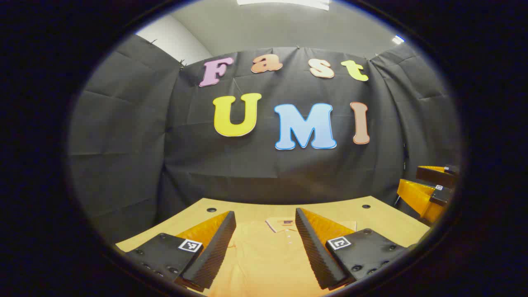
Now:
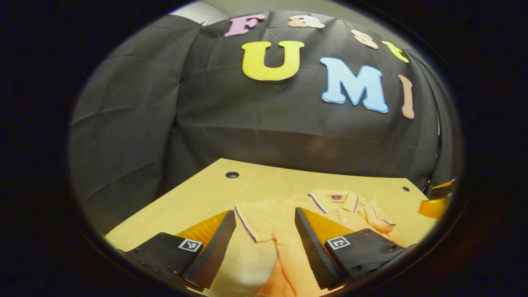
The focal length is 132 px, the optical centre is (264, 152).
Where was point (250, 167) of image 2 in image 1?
[224, 204]
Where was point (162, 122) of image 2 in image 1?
[154, 166]
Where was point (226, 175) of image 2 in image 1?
[207, 210]
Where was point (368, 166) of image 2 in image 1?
[324, 193]
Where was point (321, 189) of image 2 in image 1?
[276, 216]
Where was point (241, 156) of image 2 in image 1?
[218, 196]
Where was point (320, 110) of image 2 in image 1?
[274, 157]
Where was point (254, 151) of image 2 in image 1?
[228, 191]
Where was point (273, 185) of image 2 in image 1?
[240, 216]
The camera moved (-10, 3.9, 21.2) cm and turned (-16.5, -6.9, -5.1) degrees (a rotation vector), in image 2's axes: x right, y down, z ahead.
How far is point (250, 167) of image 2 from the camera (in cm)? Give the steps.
In image 1: (224, 204)
Lens distortion: too large to triangulate
Depth ≈ 62.9 cm
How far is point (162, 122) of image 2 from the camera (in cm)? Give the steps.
In image 1: (154, 166)
Lens distortion: too large to triangulate
Depth ≈ 67.6 cm
